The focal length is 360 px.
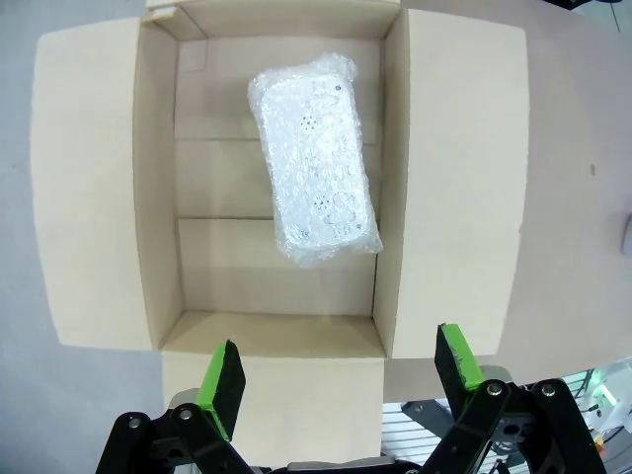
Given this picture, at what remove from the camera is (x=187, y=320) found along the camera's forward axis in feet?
1.404

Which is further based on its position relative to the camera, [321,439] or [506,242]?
[321,439]

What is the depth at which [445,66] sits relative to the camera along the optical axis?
0.910 ft

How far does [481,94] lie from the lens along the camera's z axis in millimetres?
281

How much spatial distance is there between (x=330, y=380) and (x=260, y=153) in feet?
0.865

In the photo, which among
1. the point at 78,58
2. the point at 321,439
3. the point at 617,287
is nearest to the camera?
the point at 78,58

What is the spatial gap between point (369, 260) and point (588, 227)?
0.349 metres

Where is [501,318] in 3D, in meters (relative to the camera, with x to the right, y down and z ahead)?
(0.196, 0.081, 0.334)

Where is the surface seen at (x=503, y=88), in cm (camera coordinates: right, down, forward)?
(17.4, -14.0, 27.7)

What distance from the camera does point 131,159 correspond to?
0.301 meters

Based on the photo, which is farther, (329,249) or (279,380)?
(279,380)

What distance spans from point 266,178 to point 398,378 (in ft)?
1.098

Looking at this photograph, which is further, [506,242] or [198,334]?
[198,334]

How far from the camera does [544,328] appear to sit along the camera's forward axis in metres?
0.470

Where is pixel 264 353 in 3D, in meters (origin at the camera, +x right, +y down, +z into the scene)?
(-0.053, 0.120, 0.367)

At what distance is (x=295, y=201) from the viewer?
28.0 centimetres

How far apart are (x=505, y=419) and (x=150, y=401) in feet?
1.989

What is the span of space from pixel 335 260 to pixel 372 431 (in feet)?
0.675

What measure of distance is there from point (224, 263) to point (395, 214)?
0.217 metres

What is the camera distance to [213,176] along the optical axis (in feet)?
1.334

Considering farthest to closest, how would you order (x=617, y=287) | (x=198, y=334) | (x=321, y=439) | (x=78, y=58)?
(x=617, y=287)
(x=198, y=334)
(x=321, y=439)
(x=78, y=58)

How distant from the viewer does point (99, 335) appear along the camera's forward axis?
1.110 feet

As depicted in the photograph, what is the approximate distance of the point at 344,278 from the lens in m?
0.439
